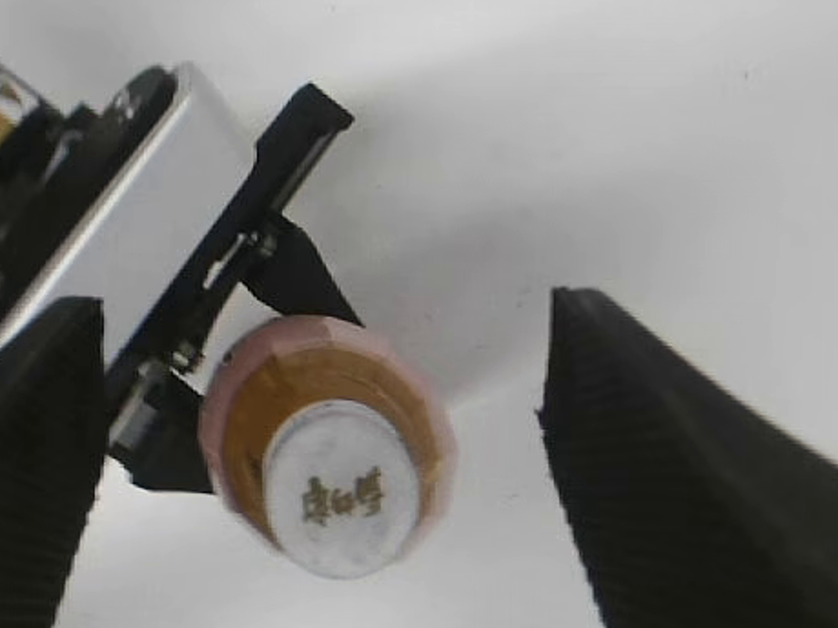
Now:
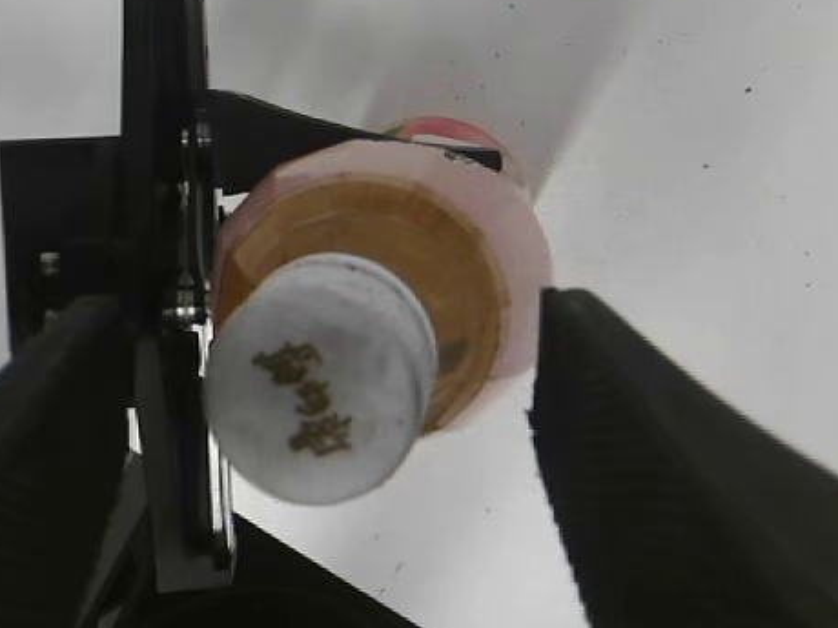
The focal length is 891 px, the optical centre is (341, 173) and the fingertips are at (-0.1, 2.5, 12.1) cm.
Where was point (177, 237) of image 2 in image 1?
[196, 305]
